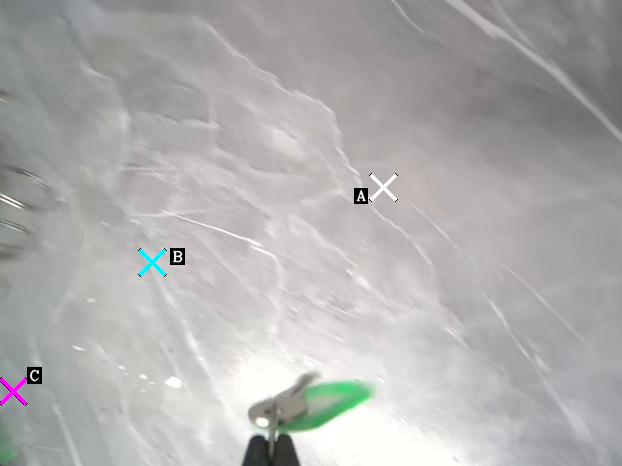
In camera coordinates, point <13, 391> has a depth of 40.6 centimetres.
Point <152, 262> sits 32.5 centimetres from the camera.
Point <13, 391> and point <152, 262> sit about 26.6 centimetres from each other.
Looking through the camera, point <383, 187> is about 25.2 centimetres away.
